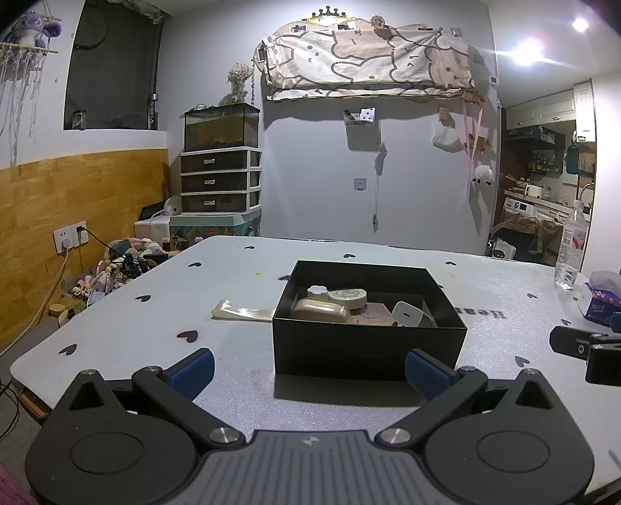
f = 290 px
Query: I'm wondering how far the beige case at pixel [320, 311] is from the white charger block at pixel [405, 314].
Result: Around 108 millimetres
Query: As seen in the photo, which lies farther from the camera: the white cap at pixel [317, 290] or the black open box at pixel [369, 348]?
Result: The white cap
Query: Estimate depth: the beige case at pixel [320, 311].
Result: Around 348 millimetres
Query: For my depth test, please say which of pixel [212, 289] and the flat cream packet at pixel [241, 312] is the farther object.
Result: Pixel [212, 289]
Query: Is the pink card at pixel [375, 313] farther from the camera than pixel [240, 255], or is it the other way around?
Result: Pixel [240, 255]
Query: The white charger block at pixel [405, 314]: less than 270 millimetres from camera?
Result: No
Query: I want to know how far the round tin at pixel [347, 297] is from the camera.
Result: Around 394 millimetres
